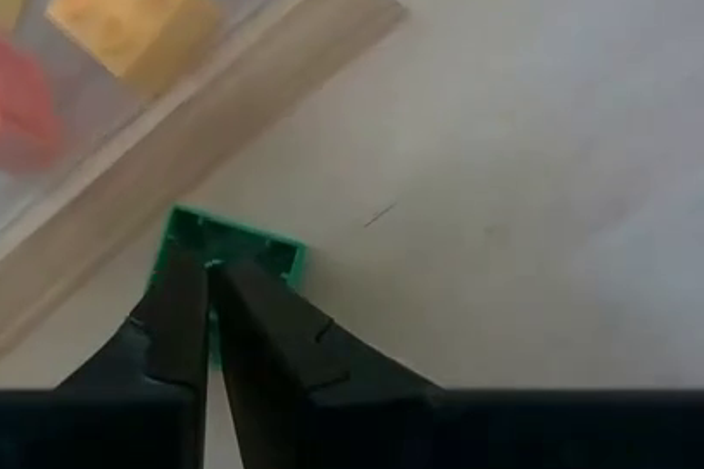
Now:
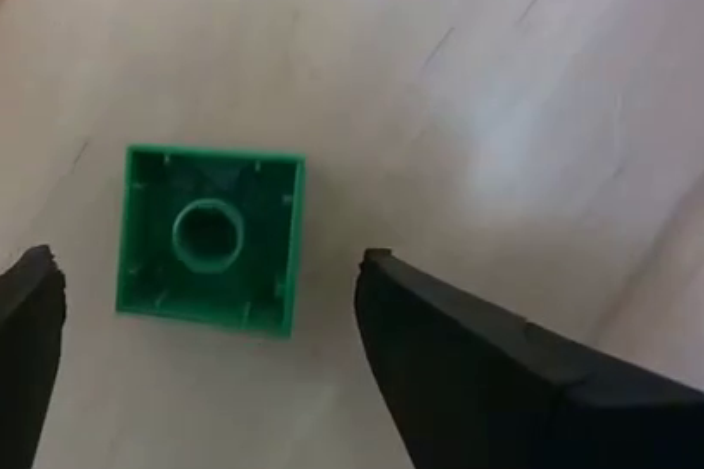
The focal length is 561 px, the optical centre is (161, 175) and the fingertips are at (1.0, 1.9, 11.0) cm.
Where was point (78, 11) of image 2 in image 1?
[422, 91]
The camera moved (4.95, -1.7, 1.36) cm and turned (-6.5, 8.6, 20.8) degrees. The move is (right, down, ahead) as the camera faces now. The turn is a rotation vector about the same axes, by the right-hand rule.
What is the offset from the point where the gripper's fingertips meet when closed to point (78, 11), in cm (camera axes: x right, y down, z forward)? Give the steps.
In image 1: (422, 91)
Lens distortion: small
Corrected for the turn = (422, 91) rotated by (6.5, -8.6, -20.8) degrees = (278, -40)
Disparity in x = 278 − 78 = 200 px
Pixels from centre = 278 − 161 = 117 px
Depth = (focal length × move right − pixels from centre × move ahead) / disparity = (561 × 4.95 − 117 × 1.36) / 200 = (2776.95 − 159.12) / 200 = 2617.83 / 200 = 13.1 cm
Right of the camera = (x − centre x) × depth / focal length = (78 − 161) × 13.1 / 561 = -1.9 cm
Down from the camera = (y − centre y) × depth / focal length = (11 − 175) × 13.1 / 561 = -3.8 cm
Offset = (right, down, depth) − fingertips = (-1.9, -3.8, 13.1) − (1.0, 1.9, 11.0) = (-2.9, -5.7, 2.1) cm
Is that point where the fingertips would close? no
